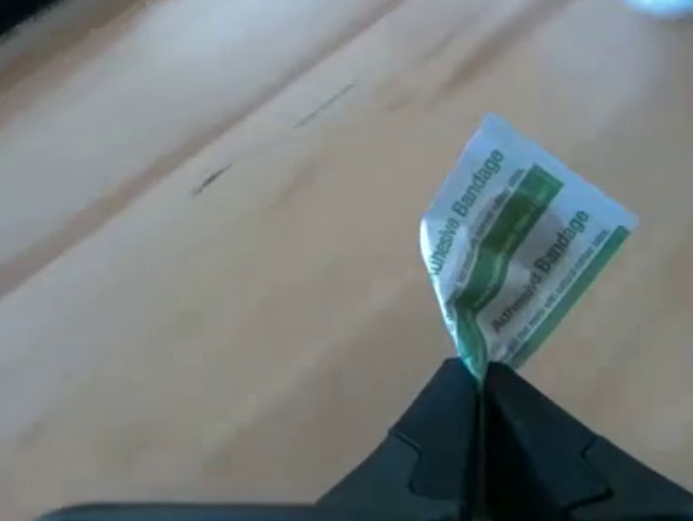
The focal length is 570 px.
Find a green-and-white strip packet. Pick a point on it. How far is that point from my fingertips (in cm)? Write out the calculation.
Where the fingertips would meet: pixel (484, 394), depth ≈ 11.0 cm
Green-and-white strip packet: pixel (523, 229), depth ≈ 10.2 cm
Ahead = object depth - fingertip depth = 10.2 - 11.0 = -0.8 cm
Right of the fingertips ≈ 0.6 cm
Down from the fingertips ≈ -3.1 cm
Straight-line distance = √(ahead² + right² + down²) = √((-0.8)² + 0.6² + (-3.1)²) = 3.3 cm
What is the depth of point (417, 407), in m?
0.083
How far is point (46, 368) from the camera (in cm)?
17.2
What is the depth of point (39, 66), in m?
0.205
